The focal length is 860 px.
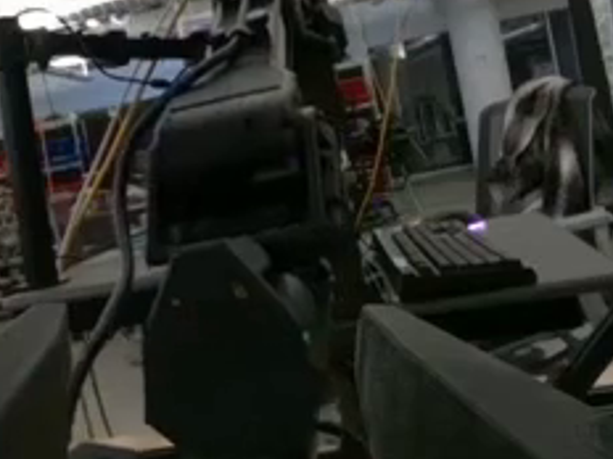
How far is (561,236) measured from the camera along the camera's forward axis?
135.1 cm

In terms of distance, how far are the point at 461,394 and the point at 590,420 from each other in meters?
0.01

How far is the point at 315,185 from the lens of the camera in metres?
0.36

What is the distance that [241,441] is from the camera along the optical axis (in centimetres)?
30.8

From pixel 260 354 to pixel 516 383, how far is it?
223mm

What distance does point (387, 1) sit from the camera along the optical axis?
496.7 cm

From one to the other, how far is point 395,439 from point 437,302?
987 millimetres

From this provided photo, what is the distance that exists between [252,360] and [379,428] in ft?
0.68

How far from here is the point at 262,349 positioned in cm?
30.4

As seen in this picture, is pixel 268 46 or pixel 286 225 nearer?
pixel 286 225

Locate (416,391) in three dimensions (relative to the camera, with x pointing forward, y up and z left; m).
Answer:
(0.091, -0.016, -0.011)

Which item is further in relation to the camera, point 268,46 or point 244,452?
point 268,46

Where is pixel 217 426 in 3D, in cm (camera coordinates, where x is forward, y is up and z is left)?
(30.7, -7.0, 3.2)

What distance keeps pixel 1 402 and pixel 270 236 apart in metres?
0.28

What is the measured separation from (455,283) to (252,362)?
806 millimetres

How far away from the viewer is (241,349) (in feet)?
1.00

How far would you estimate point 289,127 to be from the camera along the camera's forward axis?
0.36 m

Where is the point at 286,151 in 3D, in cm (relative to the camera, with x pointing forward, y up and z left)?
(36.3, 3.3, 0.9)

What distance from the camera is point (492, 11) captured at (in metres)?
5.05

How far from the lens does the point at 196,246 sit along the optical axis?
303 millimetres
